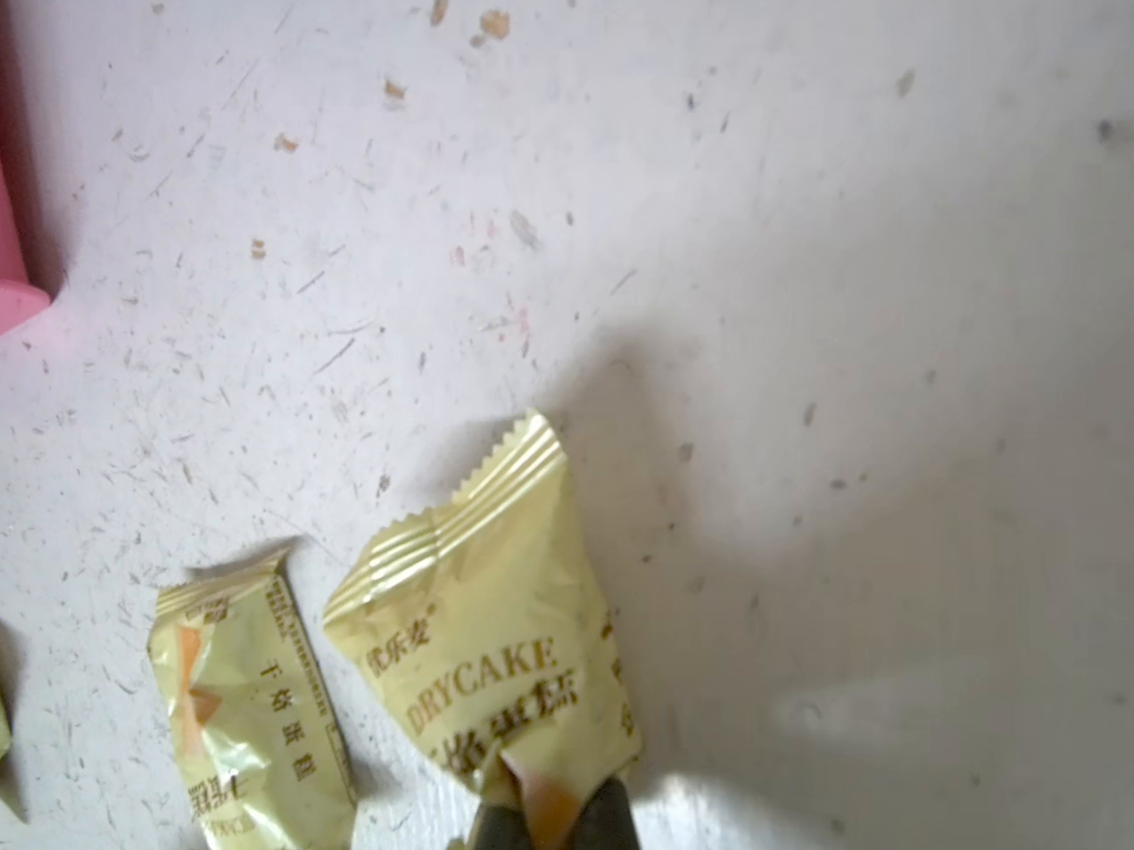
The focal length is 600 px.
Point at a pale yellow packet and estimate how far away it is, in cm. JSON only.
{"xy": [260, 753], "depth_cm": 14.3}
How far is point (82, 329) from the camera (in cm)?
19.3
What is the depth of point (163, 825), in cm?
19.5
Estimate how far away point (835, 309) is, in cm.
9.1
